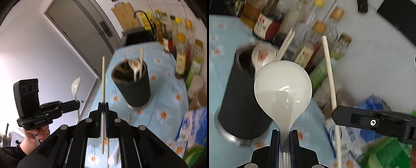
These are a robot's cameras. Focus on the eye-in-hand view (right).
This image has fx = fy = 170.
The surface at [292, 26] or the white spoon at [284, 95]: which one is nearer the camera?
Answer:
The white spoon at [284, 95]
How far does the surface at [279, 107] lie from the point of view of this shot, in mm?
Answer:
110 mm
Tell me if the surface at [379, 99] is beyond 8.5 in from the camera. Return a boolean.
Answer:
True
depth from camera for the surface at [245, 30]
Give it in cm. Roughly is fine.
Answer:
61 cm
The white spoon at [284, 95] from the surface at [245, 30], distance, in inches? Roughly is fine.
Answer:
23 in
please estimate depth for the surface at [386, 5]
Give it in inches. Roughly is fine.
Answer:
15 in
